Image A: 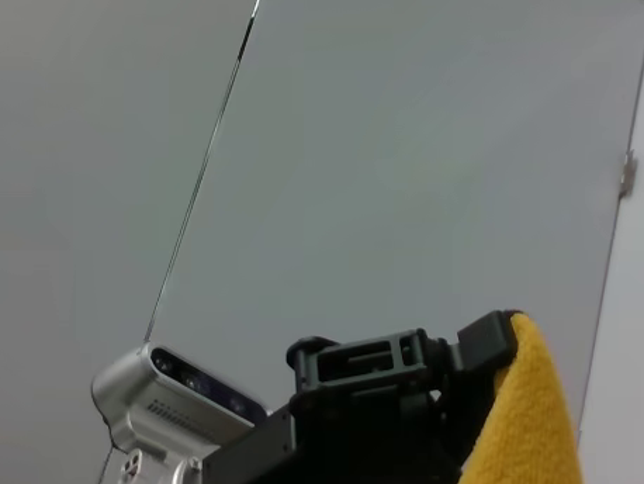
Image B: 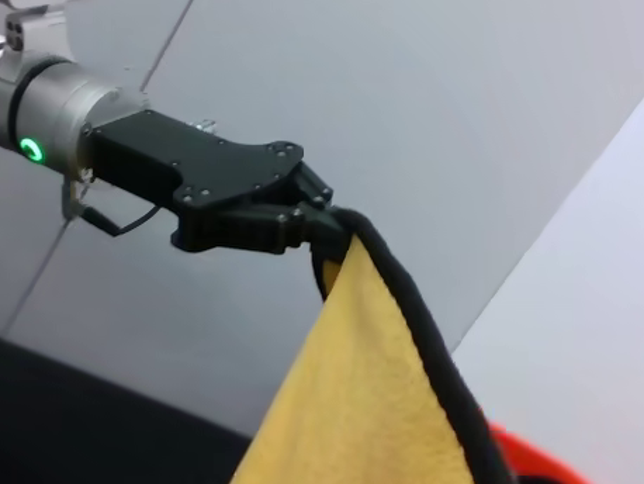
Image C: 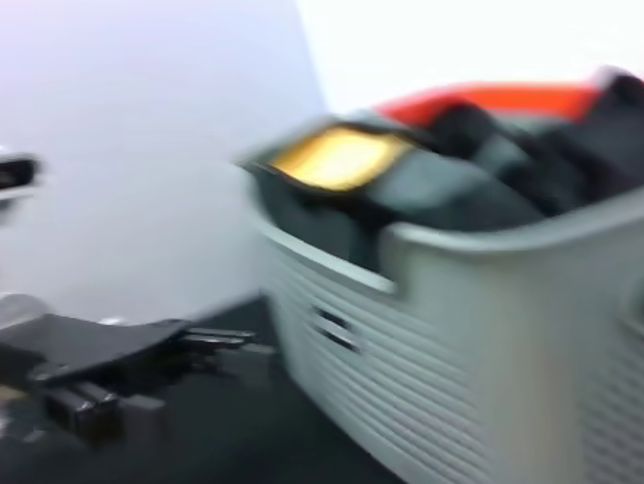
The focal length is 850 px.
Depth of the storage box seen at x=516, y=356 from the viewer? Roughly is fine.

Maybe 41 cm.

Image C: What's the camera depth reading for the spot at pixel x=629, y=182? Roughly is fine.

44 cm.

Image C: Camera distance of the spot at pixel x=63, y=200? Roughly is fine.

Its depth is about 81 cm.

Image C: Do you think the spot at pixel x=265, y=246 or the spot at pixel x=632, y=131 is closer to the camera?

Closer: the spot at pixel x=632, y=131

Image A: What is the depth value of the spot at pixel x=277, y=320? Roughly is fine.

Somewhere near 70 cm.

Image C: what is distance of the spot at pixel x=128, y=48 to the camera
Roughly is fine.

Depth: 82 cm.

